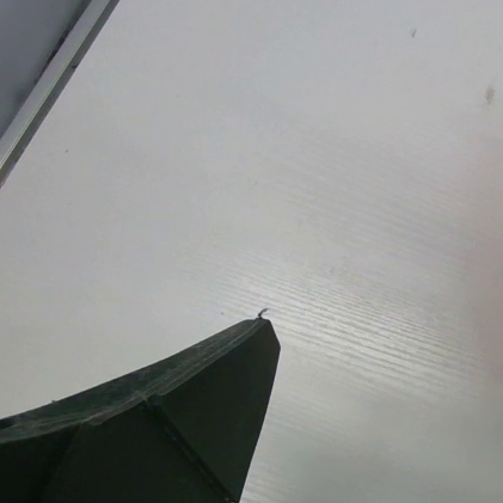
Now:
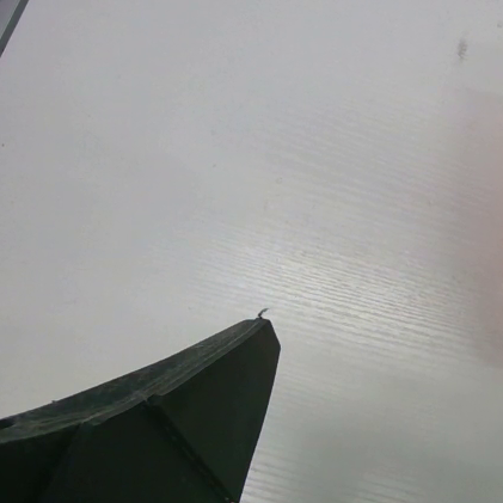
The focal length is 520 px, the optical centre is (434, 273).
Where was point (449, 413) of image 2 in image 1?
[453, 433]
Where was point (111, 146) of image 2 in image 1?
[164, 158]
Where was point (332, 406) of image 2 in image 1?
[344, 417]
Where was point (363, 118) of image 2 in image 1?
[395, 153]
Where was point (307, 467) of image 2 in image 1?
[315, 473]
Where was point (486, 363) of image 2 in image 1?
[491, 389]
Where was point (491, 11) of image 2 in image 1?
out of view
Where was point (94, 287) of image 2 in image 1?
[135, 285]
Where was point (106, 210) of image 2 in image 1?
[153, 216]
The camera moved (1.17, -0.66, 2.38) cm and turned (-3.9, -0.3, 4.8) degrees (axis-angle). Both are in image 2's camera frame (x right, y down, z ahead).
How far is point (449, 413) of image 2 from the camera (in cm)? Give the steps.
Match in image 1: (453, 433)
Lens distortion: small
With the camera's turn undone = (453, 433) rotated by (3.9, 0.3, -4.8) degrees = (467, 393)
Disparity in y = 393 - 413 = -20 px
Pixels from centre = 393 - 273 = 120 px
Depth = (focal length * move down - pixels from centre * move ahead) / disparity = (520 * (-0.66) - 120 * 2.38) / (-20) = (-343.2 - 285.6) / (-20) = -628.8 / (-20) = 31.4 cm
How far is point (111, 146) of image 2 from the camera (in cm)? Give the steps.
Match in image 1: (164, 158)
Lens distortion: small
With the camera's turn undone = (164, 158) rotated by (3.9, 0.3, -4.8) degrees = (153, 144)
Disparity in x = 153 - 111 = 42 px
Pixels from centre = 153 - 434 = -281 px
Depth = (focal length * move right - pixels from centre * move ahead) / disparity = (520 * 1.17 - (-281) * 2.38) / 42 = (608.4 - (-668.78)) / 42 = 1277.18 / 42 = 30.4 cm
